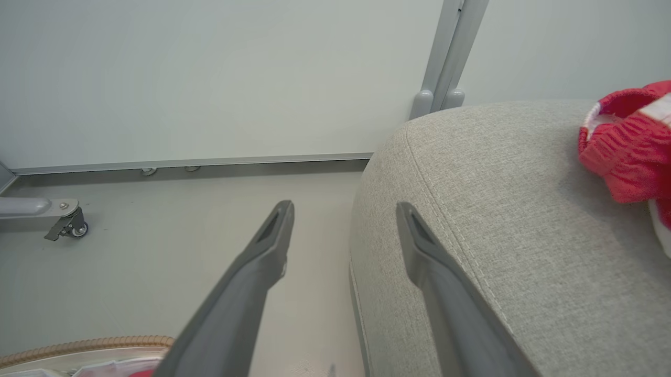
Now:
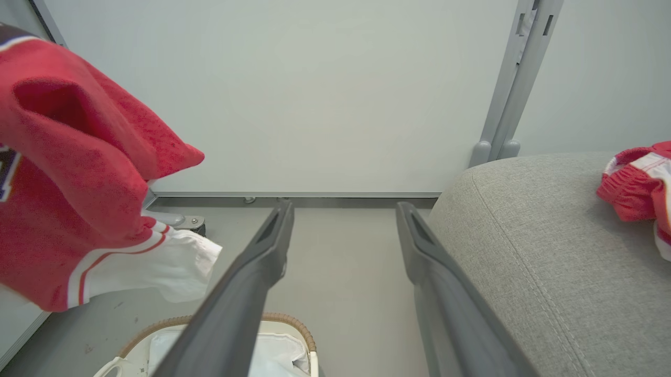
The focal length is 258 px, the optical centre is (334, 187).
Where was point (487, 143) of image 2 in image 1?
[429, 93]
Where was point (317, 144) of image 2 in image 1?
[221, 96]
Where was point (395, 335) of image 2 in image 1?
[325, 324]
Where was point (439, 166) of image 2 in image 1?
[375, 122]
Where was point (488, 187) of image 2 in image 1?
[426, 149]
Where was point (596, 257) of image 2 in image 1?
[579, 261]
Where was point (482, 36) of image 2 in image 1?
out of view
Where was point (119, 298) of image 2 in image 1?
out of view
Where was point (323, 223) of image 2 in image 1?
[244, 196]
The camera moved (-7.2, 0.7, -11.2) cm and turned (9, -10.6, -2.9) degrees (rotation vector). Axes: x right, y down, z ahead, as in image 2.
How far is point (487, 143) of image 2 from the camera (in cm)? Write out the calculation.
Same point in image 1: (429, 93)
Lens distortion: small
Corrected for the turn = (429, 93) rotated by (-9, 10.6, 2.9) degrees = (486, 137)
Shift in y = 137 − 143 = -6 px, too small to triangulate
Depth by eye ≈ 61.2 cm
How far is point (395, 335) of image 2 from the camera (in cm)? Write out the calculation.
Same point in image 1: (325, 324)
Lens distortion: small
Corrected for the turn = (325, 324) rotated by (-9, 10.6, 2.9) degrees = (366, 383)
Shift in y = 383 − 335 = 48 px
Pixels from centre = 383 − 187 = 196 px
Depth = (focal length × move down − pixels from centre × move ahead) ÷ shift = (258 × 0.7 − 196 × (-11.2)) ÷ 48 = (180.6 − (-2195.2)) ÷ 48 = 2375.8 ÷ 48 = 49.5 cm
